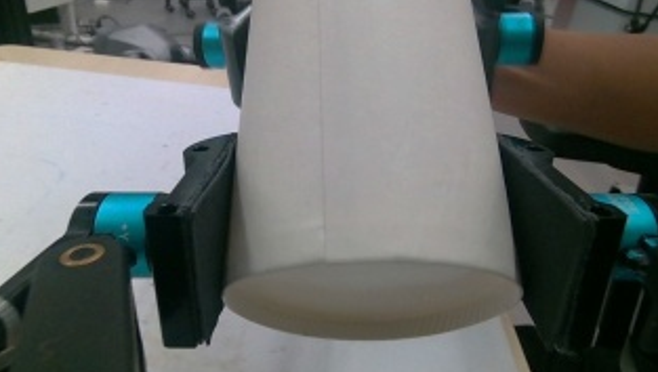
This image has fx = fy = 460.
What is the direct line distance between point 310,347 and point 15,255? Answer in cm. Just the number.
18.1

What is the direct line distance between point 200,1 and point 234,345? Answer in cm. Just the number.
371.2

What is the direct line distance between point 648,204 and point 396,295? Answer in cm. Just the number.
4.7

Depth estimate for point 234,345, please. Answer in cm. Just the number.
23.2

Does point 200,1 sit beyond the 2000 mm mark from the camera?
yes

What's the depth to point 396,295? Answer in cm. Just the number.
8.4

